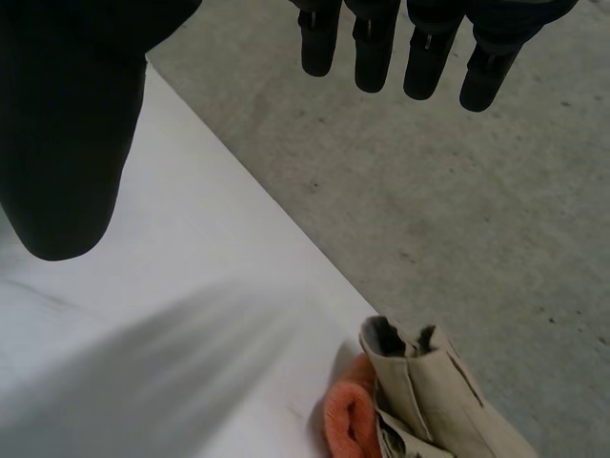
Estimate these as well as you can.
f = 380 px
Between the point at (203, 30) and the point at (561, 165), the one closer to the camera is the point at (561, 165).
The distance between the lens and the point at (556, 218) is 58.3 centimetres.
As far as I can tell, the point at (537, 304) is 60.5 centimetres from the camera.
Taking depth into account, the point at (561, 165) and the point at (203, 30) are 67.9 centimetres apart.
Looking through the camera, the point at (325, 128) is about 67.8 centimetres away.
The depth at the point at (300, 414) is 32.2 centimetres.
The depth of the point at (334, 183) is 68.4 centimetres.
Taking depth into account, the point at (537, 304) and the point at (325, 128) are 46.2 centimetres apart.
